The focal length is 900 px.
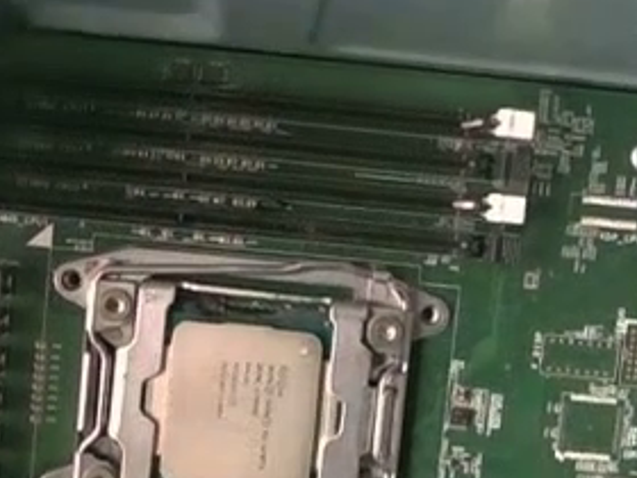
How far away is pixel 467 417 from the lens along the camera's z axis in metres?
0.242

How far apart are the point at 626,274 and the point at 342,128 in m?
0.085

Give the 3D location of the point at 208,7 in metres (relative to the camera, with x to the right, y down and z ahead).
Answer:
(-0.024, -0.051, 0.196)

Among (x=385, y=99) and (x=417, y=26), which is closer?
(x=417, y=26)

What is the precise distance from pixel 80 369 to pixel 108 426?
0.055ft

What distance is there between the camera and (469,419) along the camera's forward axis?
9.53 inches

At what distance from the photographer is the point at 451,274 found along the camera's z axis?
0.241 meters

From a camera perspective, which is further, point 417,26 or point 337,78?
point 337,78

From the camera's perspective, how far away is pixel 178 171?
0.234 meters

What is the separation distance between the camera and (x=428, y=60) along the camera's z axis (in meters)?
0.233

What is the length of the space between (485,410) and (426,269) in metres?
0.041

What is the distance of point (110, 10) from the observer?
0.208 meters

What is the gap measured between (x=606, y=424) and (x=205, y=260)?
0.380ft

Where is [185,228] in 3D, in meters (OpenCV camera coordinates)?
(-0.035, -0.003, 0.236)

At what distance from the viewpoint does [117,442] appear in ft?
0.757

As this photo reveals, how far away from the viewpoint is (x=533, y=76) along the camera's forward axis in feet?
0.781

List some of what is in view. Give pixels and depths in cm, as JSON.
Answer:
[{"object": "cpu", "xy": [244, 410], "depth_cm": 23.0}, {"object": "metal-framed socket", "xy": [98, 381], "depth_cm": 23.2}, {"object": "green motherboard", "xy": [606, 394], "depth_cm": 24.5}]
